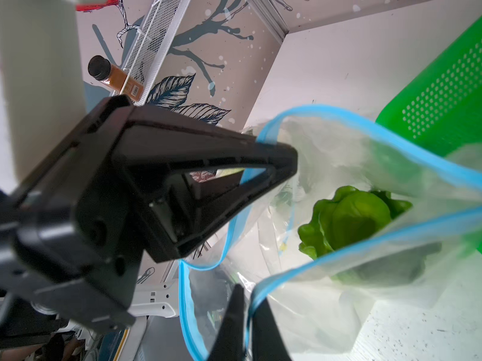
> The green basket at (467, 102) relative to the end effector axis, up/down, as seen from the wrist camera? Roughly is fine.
up 5 centimeters
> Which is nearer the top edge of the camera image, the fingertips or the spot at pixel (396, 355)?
the fingertips
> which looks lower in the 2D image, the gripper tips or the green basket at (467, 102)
the gripper tips
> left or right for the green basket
right
